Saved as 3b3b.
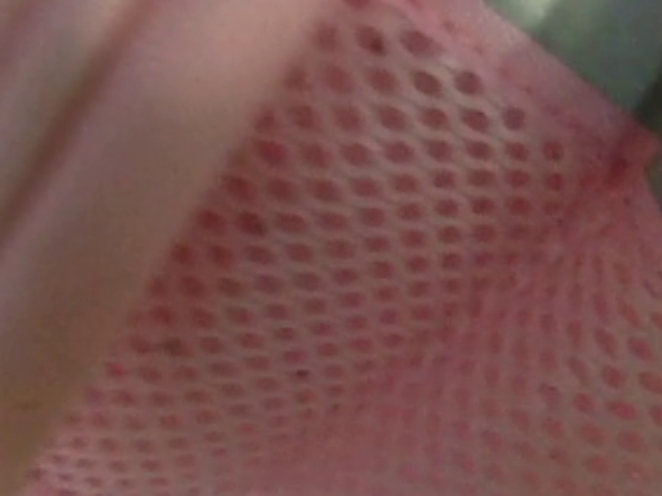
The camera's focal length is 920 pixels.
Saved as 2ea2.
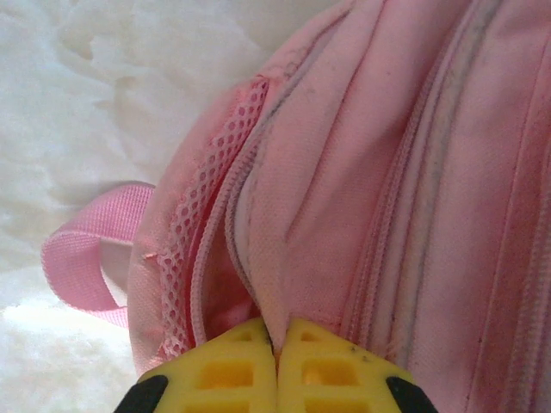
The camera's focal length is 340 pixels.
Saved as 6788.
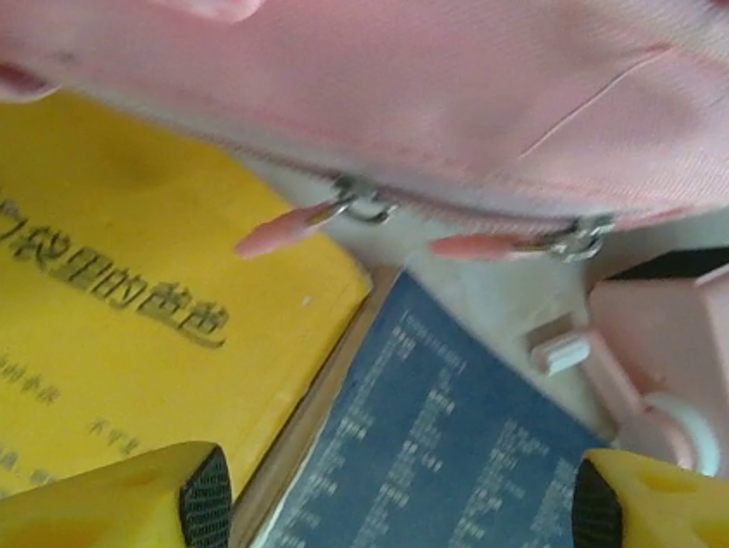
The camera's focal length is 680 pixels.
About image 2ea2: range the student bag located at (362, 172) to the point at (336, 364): 6.0 centimetres
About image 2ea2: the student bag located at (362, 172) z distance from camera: 10.7 centimetres
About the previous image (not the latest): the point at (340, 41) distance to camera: 10.2 centimetres
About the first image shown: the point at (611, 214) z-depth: 8.5 centimetres
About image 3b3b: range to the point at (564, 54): 8.1 centimetres
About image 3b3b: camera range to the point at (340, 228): 8.8 centimetres
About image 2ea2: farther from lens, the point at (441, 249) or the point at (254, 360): The point at (441, 249)
